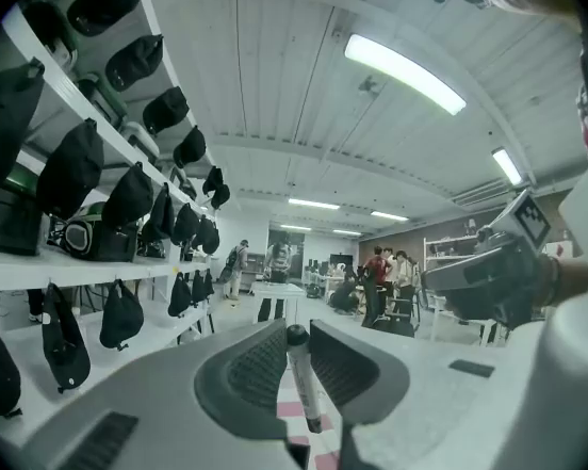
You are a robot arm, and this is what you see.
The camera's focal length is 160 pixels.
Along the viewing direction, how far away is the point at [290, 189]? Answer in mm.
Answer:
3785 mm
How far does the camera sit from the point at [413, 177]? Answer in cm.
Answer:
258.3 cm
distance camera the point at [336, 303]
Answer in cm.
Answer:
356.9 cm
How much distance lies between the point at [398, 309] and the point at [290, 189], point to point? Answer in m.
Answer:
3.239 m
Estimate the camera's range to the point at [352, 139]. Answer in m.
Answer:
2.038 m
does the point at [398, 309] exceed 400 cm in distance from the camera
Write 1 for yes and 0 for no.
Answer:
0
